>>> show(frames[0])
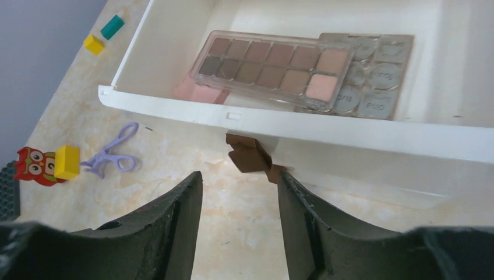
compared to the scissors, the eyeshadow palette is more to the right in this shot.
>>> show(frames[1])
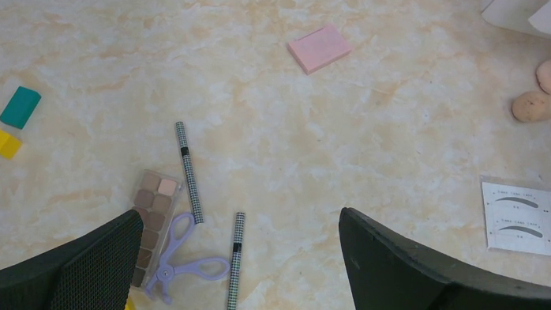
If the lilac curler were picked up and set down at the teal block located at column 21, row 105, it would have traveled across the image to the left.
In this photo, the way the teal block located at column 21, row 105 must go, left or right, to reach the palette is right.
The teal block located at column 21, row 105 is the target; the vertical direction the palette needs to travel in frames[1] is up.
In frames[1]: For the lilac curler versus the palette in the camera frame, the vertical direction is down.
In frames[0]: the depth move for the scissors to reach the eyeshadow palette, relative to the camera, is closer
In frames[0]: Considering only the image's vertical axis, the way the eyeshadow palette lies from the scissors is up.
